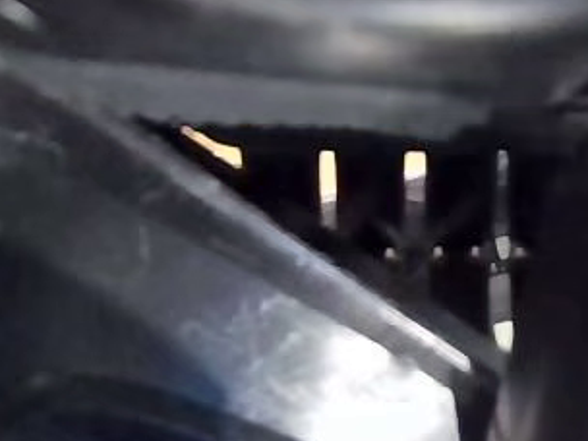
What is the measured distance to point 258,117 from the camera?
0.07 m

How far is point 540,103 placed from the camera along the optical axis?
0.05 metres

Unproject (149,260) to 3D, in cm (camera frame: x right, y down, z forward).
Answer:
(-2.4, 0.7, 10.7)

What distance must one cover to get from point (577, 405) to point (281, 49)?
0.04 metres

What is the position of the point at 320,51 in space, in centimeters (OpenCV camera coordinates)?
(0.2, -1.5, 5.1)

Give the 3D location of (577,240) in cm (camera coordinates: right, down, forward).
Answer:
(2.6, 0.2, 4.9)

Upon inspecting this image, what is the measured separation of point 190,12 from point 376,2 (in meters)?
0.02

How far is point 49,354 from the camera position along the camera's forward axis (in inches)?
5.00

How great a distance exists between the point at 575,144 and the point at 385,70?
0.02 meters

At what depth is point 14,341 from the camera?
0.13 metres

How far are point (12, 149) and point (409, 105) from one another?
8.9 centimetres

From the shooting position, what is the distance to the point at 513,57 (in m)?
0.05

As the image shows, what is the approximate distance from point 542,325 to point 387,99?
1.08 inches

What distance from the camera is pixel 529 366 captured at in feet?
0.19

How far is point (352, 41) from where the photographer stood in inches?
1.96

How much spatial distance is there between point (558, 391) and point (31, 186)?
10.1cm

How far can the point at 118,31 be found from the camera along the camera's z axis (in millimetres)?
56

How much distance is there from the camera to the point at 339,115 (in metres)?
0.06
